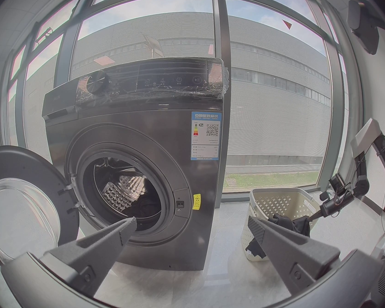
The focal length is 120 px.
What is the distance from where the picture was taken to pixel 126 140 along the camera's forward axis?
26.8 centimetres

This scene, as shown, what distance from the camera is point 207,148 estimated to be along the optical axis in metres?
0.275

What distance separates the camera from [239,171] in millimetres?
1019

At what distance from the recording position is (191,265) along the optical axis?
16.62 inches

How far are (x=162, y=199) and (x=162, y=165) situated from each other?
0.099 meters

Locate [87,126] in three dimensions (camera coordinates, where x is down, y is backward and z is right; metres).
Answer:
(-0.077, -0.249, -0.279)

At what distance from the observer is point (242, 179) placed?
104.3cm

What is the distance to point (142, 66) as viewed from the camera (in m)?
0.221

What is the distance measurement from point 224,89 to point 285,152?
3.692 ft

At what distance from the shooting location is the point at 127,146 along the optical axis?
10.78 inches

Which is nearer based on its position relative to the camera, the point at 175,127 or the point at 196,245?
the point at 175,127

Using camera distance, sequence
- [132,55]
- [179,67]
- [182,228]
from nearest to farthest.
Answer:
1. [179,67]
2. [182,228]
3. [132,55]

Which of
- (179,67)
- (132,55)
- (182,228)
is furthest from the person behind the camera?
(132,55)

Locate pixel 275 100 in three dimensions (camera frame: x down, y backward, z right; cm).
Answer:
(-46.5, -84.9, 70.8)

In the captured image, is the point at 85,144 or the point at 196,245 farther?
the point at 196,245

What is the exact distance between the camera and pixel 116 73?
0.220 meters

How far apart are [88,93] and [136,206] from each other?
47.3cm

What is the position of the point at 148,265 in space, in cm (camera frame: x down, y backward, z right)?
(54.4, -42.1, -21.0)

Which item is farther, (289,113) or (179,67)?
(289,113)

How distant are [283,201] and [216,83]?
0.787 metres

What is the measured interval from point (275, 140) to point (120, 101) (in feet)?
3.811

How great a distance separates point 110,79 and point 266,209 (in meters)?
0.940

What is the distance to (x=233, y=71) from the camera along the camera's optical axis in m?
0.780
